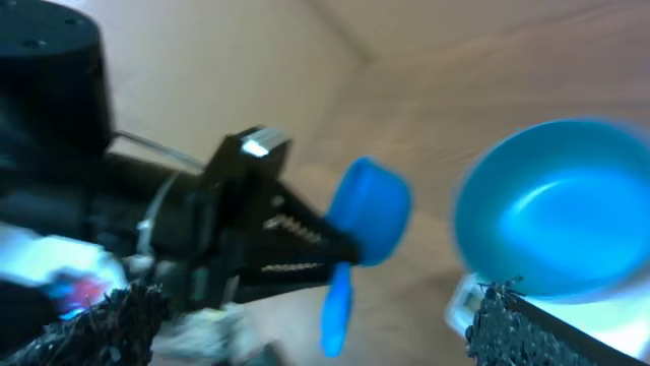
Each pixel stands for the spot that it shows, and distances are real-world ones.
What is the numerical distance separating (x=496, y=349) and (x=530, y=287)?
0.900ft

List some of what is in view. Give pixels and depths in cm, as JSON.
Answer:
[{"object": "bowl", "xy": [557, 210], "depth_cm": 32.9}]

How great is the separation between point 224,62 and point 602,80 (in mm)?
780

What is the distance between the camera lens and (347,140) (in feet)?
2.783

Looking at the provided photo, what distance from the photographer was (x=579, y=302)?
279mm

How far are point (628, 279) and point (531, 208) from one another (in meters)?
0.101

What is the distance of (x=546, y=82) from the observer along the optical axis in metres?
0.462

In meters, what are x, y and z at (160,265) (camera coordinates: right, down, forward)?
(-0.088, 0.046, 0.178)

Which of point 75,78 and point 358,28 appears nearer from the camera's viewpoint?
point 75,78

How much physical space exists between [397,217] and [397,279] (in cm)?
30.0

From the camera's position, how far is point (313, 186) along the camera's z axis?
2.823ft

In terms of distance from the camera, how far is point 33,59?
0.123 meters

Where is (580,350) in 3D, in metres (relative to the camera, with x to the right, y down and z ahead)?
(0.048, 0.031, 0.061)

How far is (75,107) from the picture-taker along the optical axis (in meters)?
0.145

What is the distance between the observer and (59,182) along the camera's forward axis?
0.545 feet

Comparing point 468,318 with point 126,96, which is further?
point 126,96

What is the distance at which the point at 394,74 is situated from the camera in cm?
83.9
